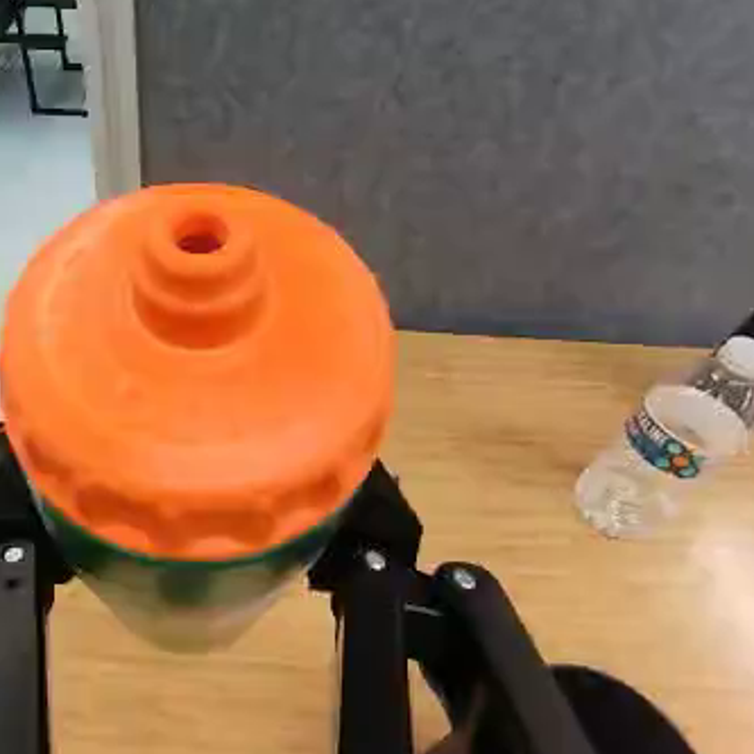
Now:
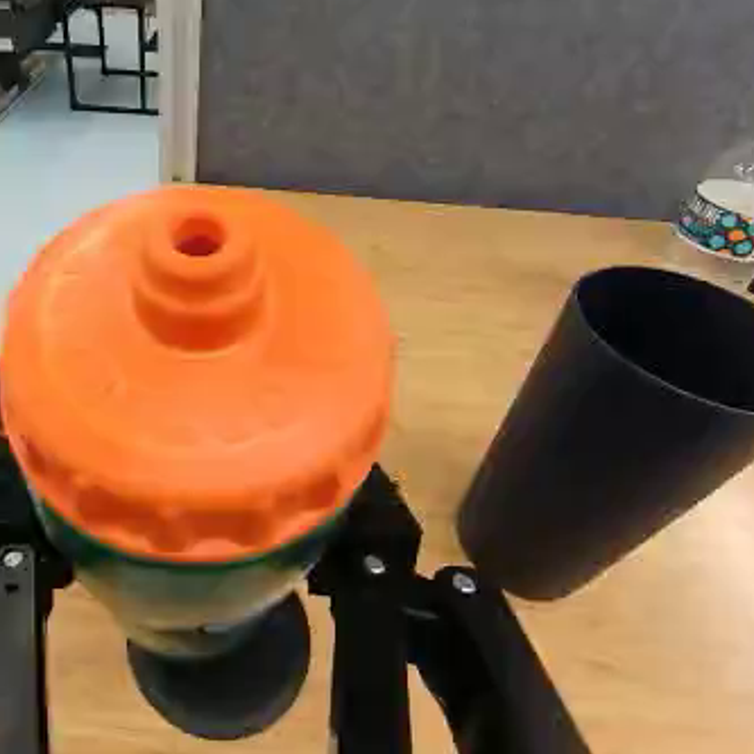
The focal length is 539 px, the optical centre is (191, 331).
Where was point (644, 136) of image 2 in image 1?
[601, 267]
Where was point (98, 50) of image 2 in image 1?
[57, 42]
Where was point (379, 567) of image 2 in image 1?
on the gripper
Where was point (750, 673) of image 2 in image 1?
out of view
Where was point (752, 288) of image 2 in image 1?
hidden
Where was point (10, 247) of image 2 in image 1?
out of view
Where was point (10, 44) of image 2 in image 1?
out of view
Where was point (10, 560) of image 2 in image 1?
on the gripper
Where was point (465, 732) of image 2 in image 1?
on the gripper
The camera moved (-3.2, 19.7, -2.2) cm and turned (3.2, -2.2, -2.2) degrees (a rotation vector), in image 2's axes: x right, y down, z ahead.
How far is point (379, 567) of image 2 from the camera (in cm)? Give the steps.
Same point in image 1: it moves with the camera, so can't triangulate
Depth by eye ≈ 12.3 cm
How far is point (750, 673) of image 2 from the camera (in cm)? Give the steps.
Same point in image 1: out of view, so can't triangulate
Depth by eye ≈ 27.1 cm
